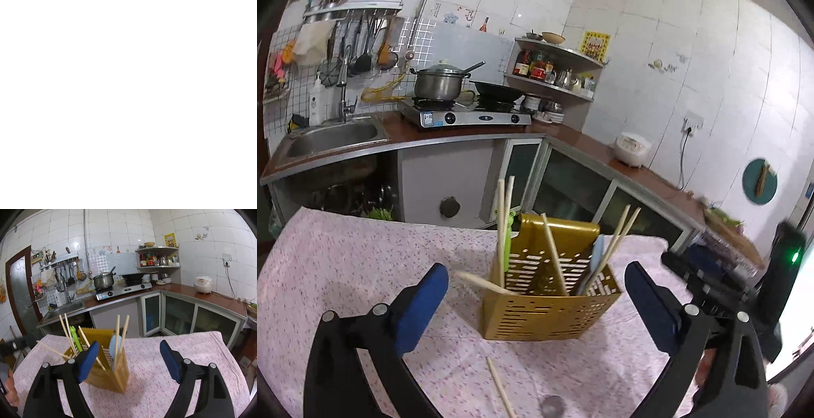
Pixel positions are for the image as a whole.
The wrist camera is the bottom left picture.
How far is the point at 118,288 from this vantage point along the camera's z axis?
1074 millimetres

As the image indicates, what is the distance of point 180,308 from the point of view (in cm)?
108.6

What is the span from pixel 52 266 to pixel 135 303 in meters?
1.265

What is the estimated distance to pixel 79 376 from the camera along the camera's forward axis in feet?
0.197

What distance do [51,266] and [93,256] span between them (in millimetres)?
640

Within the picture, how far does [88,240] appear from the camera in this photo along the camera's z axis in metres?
1.077

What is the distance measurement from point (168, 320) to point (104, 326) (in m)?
0.875

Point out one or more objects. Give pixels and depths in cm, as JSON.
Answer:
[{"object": "holder", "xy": [111, 376], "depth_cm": 16.9}, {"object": "rice cooker", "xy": [203, 284], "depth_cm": 84.4}]

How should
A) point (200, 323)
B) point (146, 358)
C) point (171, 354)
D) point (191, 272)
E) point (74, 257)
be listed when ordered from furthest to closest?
point (191, 272)
point (74, 257)
point (200, 323)
point (146, 358)
point (171, 354)

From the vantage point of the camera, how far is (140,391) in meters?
0.215

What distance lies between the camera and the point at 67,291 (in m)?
1.097

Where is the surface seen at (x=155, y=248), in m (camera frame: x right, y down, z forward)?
(0.428, -1.067, 1.318)

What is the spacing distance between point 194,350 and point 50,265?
164.7cm

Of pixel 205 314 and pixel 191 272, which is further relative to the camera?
pixel 191 272

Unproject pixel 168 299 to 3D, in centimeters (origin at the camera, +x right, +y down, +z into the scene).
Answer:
(51.6, -19.8, 119.9)

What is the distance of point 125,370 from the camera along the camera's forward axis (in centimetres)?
23.1

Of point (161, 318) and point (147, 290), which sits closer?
point (147, 290)

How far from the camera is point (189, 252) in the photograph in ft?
3.608
